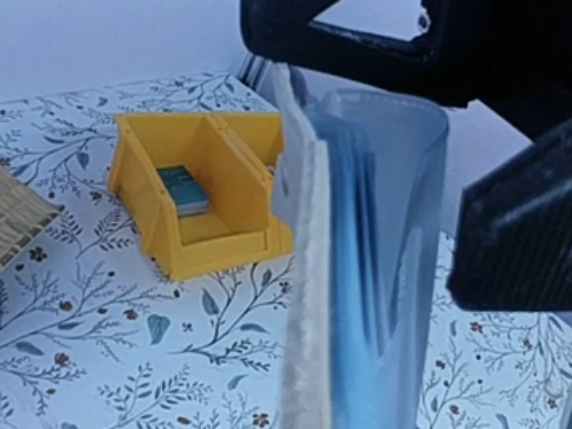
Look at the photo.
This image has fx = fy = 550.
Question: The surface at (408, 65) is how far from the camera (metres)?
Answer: 0.134 m.

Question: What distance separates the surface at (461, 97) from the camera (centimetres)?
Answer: Depth: 14.7 cm.

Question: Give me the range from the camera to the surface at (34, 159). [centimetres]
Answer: 54.5 cm.

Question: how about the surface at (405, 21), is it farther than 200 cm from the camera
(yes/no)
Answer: no

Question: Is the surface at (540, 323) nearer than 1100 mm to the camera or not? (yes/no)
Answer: yes

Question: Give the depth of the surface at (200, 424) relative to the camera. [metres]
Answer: I'd say 0.393 m.

